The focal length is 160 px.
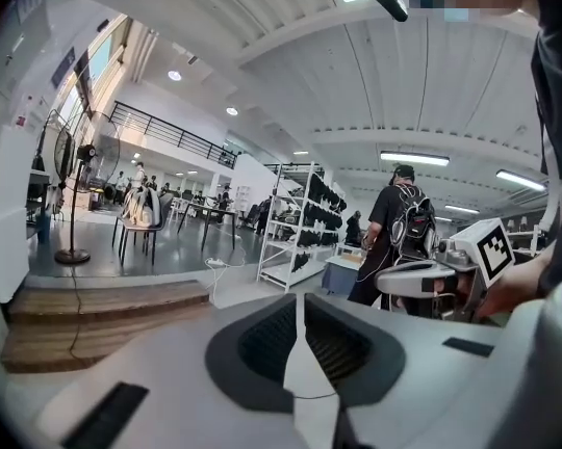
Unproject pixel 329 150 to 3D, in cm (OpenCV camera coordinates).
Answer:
(106.9, -168.9, 320.5)

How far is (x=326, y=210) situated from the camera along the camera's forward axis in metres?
2.726

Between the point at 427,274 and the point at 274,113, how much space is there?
2603 millimetres

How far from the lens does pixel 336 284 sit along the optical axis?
1971 millimetres

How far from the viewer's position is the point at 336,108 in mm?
1907

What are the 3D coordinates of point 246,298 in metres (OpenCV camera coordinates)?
(-0.454, 0.943, 1.897)

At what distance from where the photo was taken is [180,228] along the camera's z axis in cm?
318.3

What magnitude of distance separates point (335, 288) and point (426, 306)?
2054mm

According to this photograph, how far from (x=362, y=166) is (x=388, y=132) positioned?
68.11 inches

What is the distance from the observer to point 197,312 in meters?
1.290

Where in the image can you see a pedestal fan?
(86, 153)

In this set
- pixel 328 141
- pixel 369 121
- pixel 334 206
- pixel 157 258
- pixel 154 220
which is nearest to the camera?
pixel 154 220

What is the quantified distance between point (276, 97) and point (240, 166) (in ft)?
15.179

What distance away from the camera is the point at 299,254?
2258 millimetres

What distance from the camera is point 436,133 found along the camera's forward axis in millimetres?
1454

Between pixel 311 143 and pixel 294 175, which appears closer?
pixel 294 175

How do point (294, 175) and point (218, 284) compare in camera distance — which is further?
point (294, 175)

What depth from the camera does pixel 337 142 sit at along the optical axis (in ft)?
8.364
